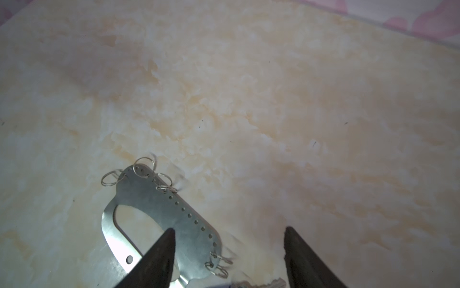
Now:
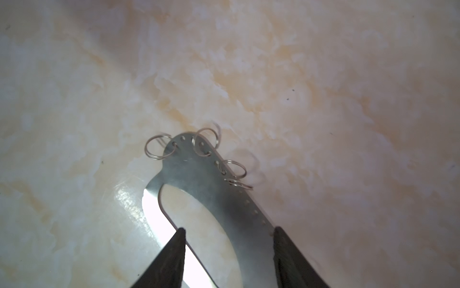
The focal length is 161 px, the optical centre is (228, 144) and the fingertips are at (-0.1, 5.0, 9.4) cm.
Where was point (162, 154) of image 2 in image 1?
[114, 182]
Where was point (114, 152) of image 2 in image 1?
[83, 191]
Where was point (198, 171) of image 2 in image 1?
[142, 190]
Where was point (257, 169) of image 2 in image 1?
[183, 177]
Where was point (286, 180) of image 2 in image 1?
[204, 180]
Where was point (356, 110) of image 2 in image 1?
[245, 123]
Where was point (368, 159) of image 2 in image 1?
[258, 152]
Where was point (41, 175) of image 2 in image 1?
[27, 222]
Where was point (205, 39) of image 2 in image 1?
[143, 104]
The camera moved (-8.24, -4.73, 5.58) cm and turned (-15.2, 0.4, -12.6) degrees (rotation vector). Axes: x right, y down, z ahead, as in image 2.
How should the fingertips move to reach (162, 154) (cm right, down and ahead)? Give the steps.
Same point in image 1: (114, 182)
Lens distortion: small
Without the rotation = (114, 182) rotated by (15.2, -0.4, 12.6) degrees = (112, 113)
Shift in x = 112 − 162 = -50 px
Pixels from centre = 112 − 228 = -116 px
Depth = (focal length × move right − pixels from centre × move ahead) ÷ shift = (161 × (-8.24) − (-116) × 5.58) ÷ (-50) = (-1326.64 − (-647.28)) ÷ (-50) = -679.36 ÷ (-50) = 13.6 cm
Right of the camera = (x − centre x) × depth ÷ focal length = (162 − 228) × 13.6 ÷ 161 = -5.6 cm
Down from the camera = (y − centre y) × depth ÷ focal length = (154 − 144) × 13.6 ÷ 161 = 0.8 cm
Offset = (right, down, depth) − fingertips = (-5.6, 0.8, 13.6) − (-0.1, 5.0, 9.4) = (-5.5, -4.2, 4.2) cm
Would the fingertips close on that exact spot? no
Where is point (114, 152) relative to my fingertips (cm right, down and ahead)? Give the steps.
Same point in image 1: (83, 191)
Lens distortion: small, but non-square pixels can throw off triangulation
Depth ≈ 14.6 cm
Right of the camera = (x − centre x) × depth ÷ focal length = (114 − 228) × 14.6 ÷ 161 = -10.3 cm
Down from the camera = (y − centre y) × depth ÷ focal length = (152 − 144) × 14.6 ÷ 161 = 0.7 cm
Offset = (right, down, depth) − fingertips = (-10.3, 0.7, 14.6) − (-0.1, 5.0, 9.4) = (-10.2, -4.3, 5.2) cm
Would the fingertips close on that exact spot? no
